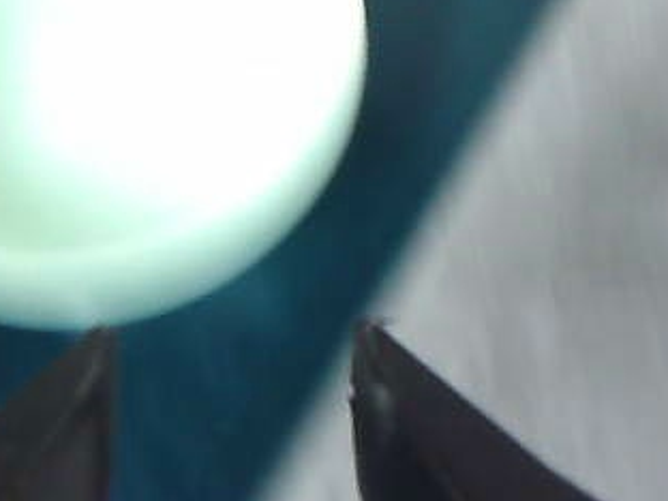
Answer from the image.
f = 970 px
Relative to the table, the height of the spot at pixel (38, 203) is 1 inch.
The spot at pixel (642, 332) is 0 inches above the table.
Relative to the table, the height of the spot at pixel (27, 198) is 1 inch.
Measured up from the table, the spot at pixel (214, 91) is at 1 inch.
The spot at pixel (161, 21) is 1 inch above the table.
